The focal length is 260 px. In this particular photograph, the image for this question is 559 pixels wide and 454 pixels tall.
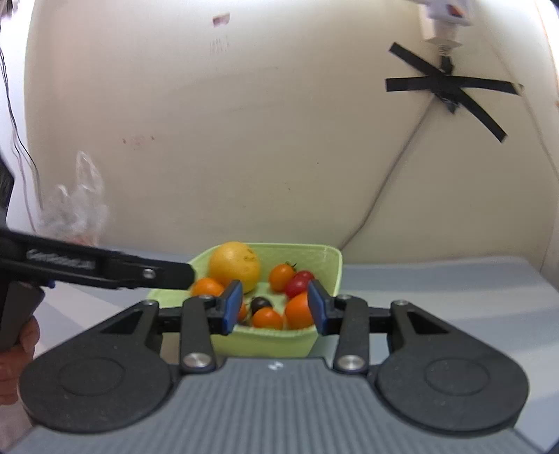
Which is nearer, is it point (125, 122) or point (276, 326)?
point (276, 326)

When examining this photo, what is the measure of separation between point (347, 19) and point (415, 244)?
1.112 ft

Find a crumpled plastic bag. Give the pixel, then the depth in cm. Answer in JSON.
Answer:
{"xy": [75, 213], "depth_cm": 43.9}

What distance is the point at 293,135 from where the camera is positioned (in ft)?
1.129

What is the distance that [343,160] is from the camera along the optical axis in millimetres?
337

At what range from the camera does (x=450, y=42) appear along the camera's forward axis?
0.206 m

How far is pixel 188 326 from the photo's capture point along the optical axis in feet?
0.241

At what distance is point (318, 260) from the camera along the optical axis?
1.035 ft

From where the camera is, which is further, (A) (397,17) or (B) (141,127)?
(B) (141,127)

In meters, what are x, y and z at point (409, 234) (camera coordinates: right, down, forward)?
(0.198, 0.014, 0.344)

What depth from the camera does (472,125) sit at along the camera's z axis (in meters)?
0.262

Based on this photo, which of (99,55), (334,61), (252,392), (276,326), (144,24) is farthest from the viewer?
(99,55)

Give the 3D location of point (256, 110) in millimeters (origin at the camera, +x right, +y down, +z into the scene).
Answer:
(-25, -162, 344)

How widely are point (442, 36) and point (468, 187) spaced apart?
21.2 cm

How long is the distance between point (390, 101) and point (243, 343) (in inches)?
12.88

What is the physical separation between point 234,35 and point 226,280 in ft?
1.133

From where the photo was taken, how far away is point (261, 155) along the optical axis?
366mm

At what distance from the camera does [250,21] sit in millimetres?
294

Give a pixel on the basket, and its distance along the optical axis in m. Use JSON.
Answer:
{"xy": [332, 258], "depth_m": 0.299}
